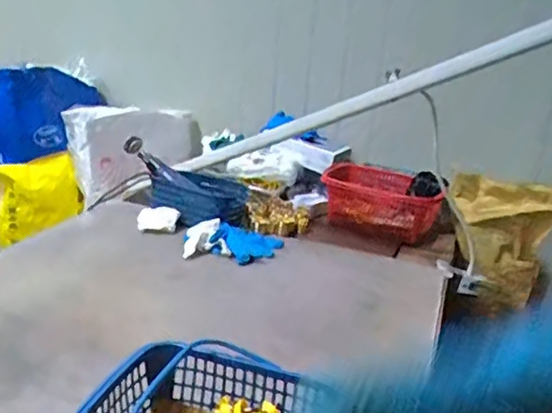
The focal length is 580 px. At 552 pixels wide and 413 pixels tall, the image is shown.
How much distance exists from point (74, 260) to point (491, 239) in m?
0.928

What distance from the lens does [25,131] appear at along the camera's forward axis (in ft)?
4.929

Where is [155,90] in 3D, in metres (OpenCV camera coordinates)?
(-0.391, -0.376, 1.874)

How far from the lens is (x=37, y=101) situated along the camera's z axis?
1.489m

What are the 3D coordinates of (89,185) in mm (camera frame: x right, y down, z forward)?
(-499, -57, 1547)

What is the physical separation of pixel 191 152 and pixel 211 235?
1.808 feet

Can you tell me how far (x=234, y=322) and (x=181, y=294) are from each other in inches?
4.44

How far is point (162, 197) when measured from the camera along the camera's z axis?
1.289 m

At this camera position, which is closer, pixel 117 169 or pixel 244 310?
pixel 244 310

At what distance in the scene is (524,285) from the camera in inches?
56.99

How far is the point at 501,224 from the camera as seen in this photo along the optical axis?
53.11 inches

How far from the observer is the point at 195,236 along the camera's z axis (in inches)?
44.87

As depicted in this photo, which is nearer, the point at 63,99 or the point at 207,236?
the point at 207,236

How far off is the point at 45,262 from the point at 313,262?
19.91 inches

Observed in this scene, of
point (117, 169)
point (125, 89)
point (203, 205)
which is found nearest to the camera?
point (203, 205)

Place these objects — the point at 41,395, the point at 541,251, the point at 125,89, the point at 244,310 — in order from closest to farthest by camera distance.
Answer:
the point at 41,395, the point at 244,310, the point at 541,251, the point at 125,89

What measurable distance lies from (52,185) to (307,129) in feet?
2.324

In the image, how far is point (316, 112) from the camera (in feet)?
4.995

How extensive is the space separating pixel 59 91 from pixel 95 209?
470mm

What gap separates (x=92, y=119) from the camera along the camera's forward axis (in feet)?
4.817

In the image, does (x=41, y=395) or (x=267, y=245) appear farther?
(x=267, y=245)

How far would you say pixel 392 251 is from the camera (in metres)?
1.273

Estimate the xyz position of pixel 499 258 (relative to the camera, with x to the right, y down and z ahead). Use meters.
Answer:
(0.540, 0.126, 1.397)
